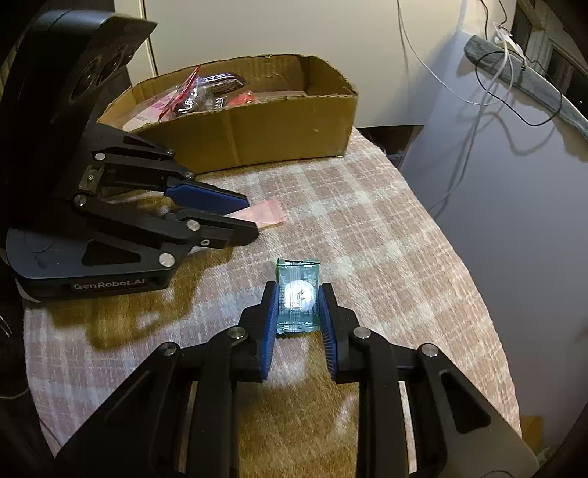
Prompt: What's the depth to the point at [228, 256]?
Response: ~14.4 centimetres

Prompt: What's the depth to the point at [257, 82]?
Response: ~26.2 centimetres

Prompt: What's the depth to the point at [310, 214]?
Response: ~16.4 centimetres

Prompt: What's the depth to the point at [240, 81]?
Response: ~21.2 centimetres

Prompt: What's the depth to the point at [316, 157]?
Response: ~20.0 centimetres

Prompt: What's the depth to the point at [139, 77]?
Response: ~21.6 centimetres

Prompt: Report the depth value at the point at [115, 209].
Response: ~7.9 centimetres

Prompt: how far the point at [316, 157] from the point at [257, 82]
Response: ~16.8 centimetres

